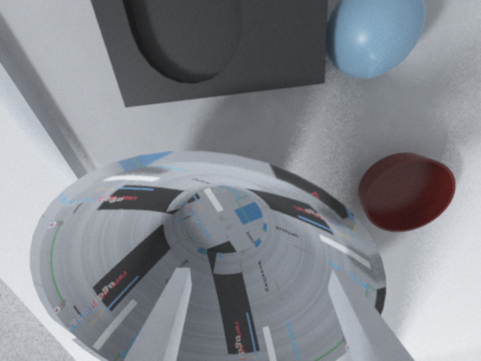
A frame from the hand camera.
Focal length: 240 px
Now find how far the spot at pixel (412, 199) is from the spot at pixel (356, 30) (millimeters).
134 millimetres.

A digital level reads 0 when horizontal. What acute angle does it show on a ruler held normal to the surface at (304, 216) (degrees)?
35°.

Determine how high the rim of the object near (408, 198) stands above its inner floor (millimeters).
13 millimetres.

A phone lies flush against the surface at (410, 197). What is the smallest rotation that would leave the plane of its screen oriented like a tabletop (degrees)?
0°.

